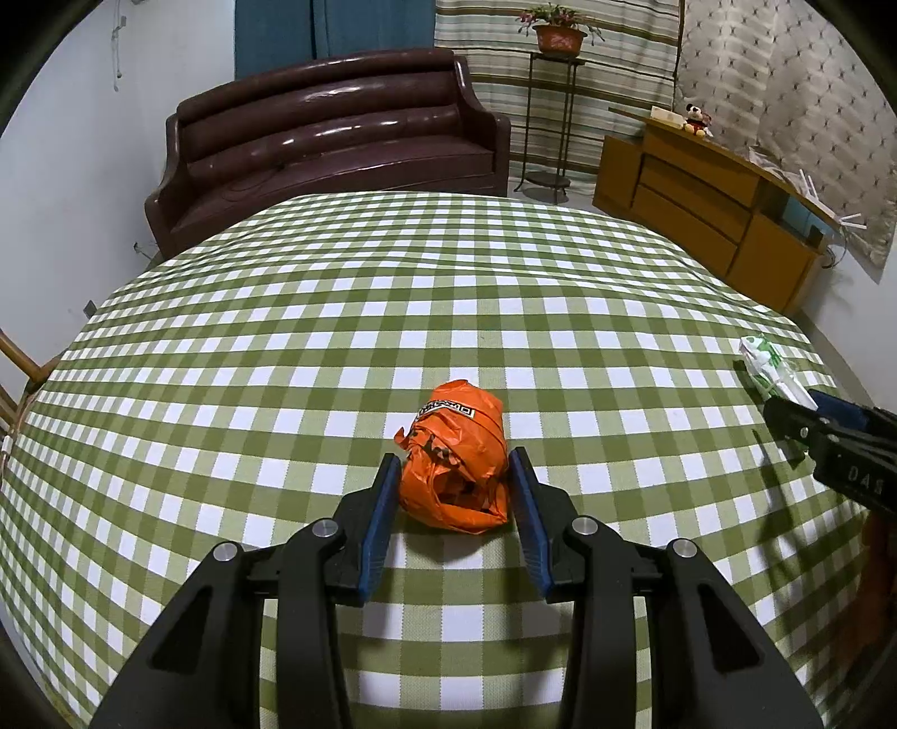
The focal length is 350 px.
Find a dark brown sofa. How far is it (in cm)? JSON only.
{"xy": [337, 141], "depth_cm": 139.4}
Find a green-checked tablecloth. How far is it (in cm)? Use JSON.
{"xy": [281, 337], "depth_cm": 19.0}
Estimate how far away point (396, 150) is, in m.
1.399
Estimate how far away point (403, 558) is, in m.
0.112
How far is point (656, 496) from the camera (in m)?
0.124
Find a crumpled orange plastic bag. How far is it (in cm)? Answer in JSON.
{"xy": [457, 466], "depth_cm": 9.8}
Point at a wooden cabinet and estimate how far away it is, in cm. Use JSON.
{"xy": [701, 208], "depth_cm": 108.2}
